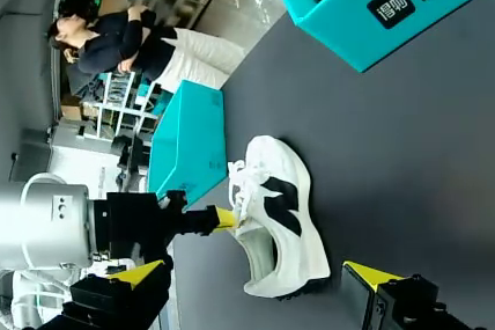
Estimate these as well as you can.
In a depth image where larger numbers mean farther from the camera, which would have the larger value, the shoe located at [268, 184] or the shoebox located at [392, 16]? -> the shoe
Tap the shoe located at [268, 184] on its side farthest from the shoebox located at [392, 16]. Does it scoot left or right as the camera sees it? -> right
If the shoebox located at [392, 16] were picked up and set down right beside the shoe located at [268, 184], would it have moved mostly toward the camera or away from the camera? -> away from the camera
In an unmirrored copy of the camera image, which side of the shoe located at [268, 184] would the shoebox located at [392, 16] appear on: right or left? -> right
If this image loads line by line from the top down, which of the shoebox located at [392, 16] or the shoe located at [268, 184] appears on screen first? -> the shoebox
